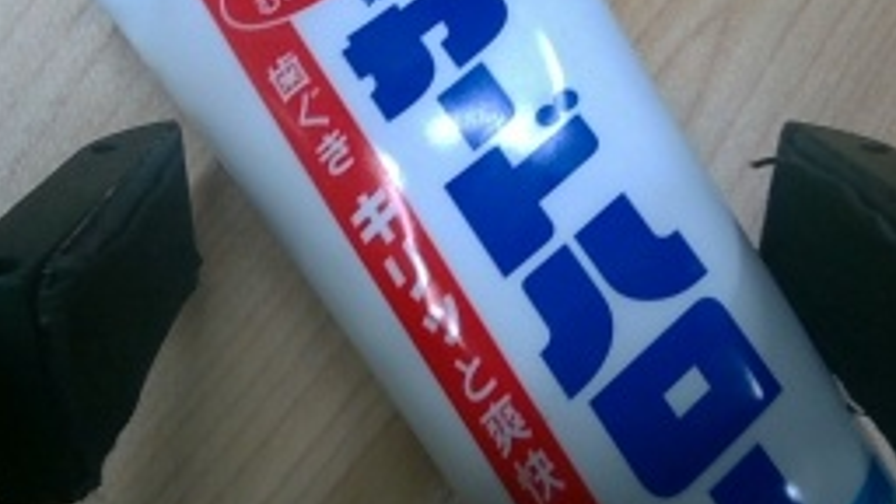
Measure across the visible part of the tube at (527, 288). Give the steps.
Real span ≈ 4.2 cm
Endpoints: (379, 377), (708, 182)
Span in the image = sqrt((708 - 379)^2 + (377 - 182)^2) = 382 px
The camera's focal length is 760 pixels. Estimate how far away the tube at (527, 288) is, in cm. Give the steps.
Depth = focal length * real span / span in the image = 760 * 4.2 / 382 = 8.4 cm
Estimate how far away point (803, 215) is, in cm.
8.6
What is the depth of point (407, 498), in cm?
9.9
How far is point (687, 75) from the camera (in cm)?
11.4
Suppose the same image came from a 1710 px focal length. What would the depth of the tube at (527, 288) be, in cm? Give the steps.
Depth = focal length * real span / span in the image = 1710 * 4.2 / 382 = 18.8 cm
